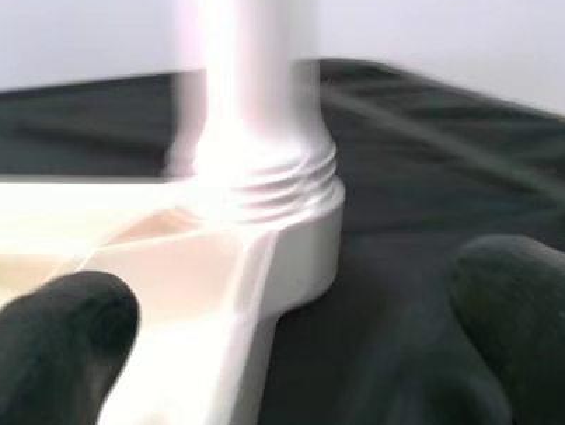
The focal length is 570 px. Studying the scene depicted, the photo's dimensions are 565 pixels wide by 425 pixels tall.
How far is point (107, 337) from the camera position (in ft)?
0.273

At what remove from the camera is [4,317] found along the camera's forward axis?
7.2cm

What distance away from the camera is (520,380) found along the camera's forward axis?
8.2cm

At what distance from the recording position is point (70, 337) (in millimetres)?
73

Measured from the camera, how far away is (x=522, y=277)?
3.29 inches

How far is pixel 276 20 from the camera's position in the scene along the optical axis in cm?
16.0

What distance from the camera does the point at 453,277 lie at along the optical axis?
0.102 metres

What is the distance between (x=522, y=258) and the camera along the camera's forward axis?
8.7 centimetres

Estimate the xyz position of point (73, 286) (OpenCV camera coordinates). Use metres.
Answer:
(-0.031, 0.011, 0.083)

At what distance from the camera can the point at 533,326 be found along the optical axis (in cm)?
7.8
